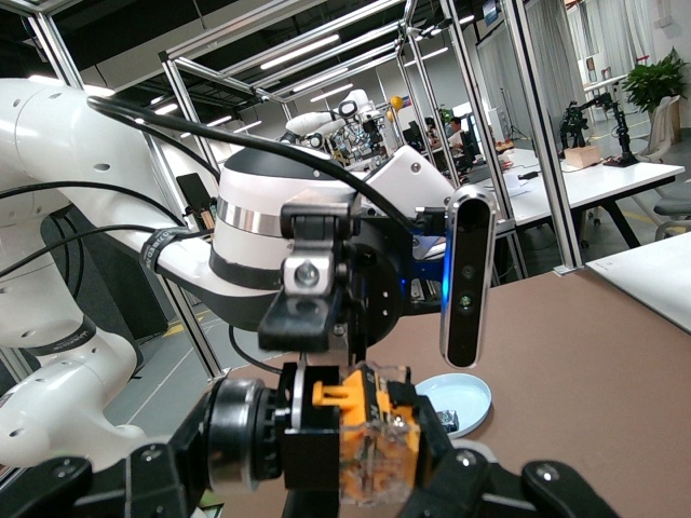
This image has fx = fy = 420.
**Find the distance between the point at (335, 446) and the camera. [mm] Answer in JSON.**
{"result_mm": 118}

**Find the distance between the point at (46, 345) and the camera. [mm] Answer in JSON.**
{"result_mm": 597}

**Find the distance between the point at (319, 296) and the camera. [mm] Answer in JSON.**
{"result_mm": 135}

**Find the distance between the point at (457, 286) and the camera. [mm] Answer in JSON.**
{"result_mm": 181}

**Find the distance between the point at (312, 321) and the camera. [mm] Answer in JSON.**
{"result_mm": 131}

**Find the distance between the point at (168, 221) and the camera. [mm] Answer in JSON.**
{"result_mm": 405}

